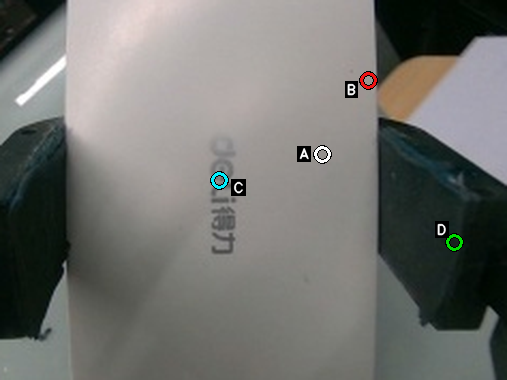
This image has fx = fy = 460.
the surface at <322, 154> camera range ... 104 millimeters.
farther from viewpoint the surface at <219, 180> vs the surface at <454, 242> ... The surface at <219, 180>.
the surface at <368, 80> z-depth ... 104 millimeters.
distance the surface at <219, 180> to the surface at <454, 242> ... 46 millimeters.
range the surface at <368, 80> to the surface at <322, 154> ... 19 millimeters.
